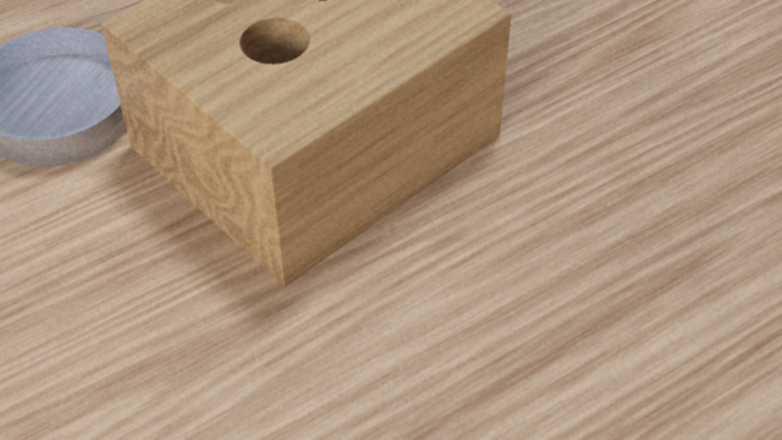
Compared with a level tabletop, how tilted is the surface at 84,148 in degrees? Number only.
84
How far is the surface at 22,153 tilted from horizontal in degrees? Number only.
85
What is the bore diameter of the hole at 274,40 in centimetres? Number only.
2
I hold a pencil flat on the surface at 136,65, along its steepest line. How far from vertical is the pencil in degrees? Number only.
0
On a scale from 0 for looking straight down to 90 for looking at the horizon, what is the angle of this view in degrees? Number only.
41
